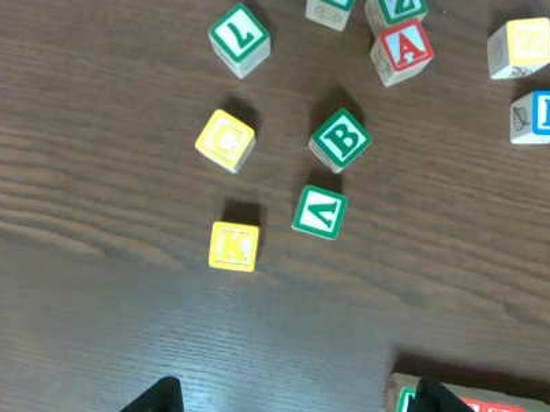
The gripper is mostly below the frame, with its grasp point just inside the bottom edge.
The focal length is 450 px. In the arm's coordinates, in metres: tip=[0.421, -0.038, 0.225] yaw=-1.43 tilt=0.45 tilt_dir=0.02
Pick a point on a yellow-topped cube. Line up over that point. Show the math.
Yellow-topped cube: pixel (225, 142)
Going straight down, the gripper lands at: (273, 289)
Offset right in the image ~ -0.033 m
Offset up in the image ~ 0.100 m
Image right, in the arm's axes = (cos(yaw), sin(yaw)) = (cos(-1.43), sin(-1.43)) = (0.140, -0.990)
Image up, in the arm's axes = (-sin(yaw), cos(yaw)) = (0.990, 0.140)
Move = offset right * image right + offset up * image up = -0.033 * (0.140, -0.990) + 0.100 * (0.990, 0.140) = (0.094, 0.047) m
Target = tip + move = (0.421, -0.038) + (0.094, 0.047) = (0.515, 0.009) m
Distance to move = sqrt(0.094**2 + 0.047**2) = 0.105 m
Lined up already (within 0.02 m)? 0.105 >= 0.02, so no
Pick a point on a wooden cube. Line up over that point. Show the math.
Wooden cube: pixel (519, 42)
Going straight down, the gripper lands at: (273, 289)
Offset right in the image ~ 0.162 m
Offset up in the image ~ 0.170 m
Image right, in the arm's axes = (cos(yaw), sin(yaw)) = (cos(-1.43), sin(-1.43)) = (0.140, -0.990)
Image up, in the arm's axes = (-sin(yaw), cos(yaw)) = (0.990, 0.140)
Move = offset right * image right + offset up * image up = 0.162 * (0.140, -0.990) + 0.170 * (0.990, 0.140) = (0.191, -0.137) m
Target = tip + move = (0.421, -0.038) + (0.191, -0.137) = (0.612, -0.175) m
Distance to move = sqrt(0.191**2 + (-0.137)**2) = 0.235 m
Lined up already (within 0.02 m)? 0.235 >= 0.02, so no
